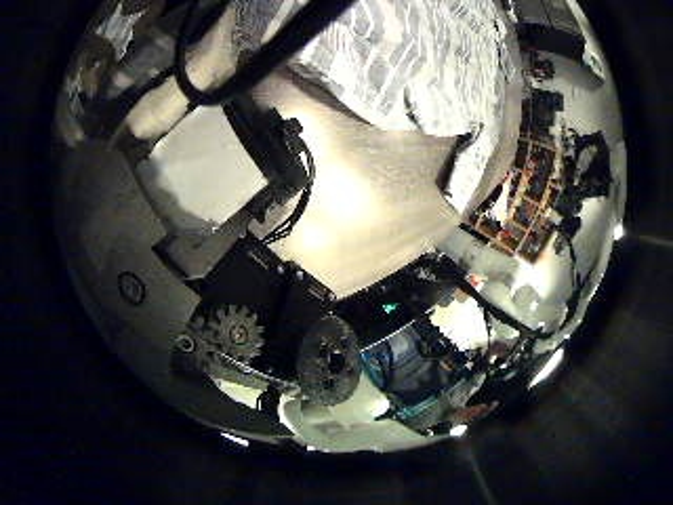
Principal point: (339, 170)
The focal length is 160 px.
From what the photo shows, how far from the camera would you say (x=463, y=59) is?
0.469 feet

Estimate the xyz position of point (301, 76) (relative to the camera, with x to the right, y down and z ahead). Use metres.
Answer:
(-0.026, -0.064, 0.098)

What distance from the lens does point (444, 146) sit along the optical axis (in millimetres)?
186

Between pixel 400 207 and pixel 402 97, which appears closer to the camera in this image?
pixel 402 97

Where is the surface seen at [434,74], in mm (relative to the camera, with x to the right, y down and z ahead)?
(96, -96, 129)

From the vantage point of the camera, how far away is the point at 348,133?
0.412 ft

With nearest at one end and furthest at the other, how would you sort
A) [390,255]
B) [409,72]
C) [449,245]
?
[409,72], [390,255], [449,245]

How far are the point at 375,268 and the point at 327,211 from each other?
0.146 m

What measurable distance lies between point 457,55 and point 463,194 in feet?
0.730

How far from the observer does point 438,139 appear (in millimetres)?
176

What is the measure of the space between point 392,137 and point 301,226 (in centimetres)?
11.6

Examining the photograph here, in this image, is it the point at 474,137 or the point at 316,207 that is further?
the point at 474,137

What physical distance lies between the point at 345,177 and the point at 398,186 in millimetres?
69

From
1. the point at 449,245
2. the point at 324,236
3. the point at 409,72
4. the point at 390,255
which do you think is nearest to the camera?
the point at 409,72

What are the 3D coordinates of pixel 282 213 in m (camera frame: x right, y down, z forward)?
(-0.046, 0.035, 0.123)

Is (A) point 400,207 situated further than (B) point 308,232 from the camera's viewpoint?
Yes

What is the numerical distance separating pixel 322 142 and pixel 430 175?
0.151 metres

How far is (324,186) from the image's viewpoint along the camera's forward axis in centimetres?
13.2

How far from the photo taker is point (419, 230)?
0.745ft

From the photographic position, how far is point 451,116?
14.9 cm

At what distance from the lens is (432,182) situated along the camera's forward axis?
0.197 meters

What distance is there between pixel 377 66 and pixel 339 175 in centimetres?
9.3

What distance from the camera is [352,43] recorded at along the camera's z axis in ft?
0.302
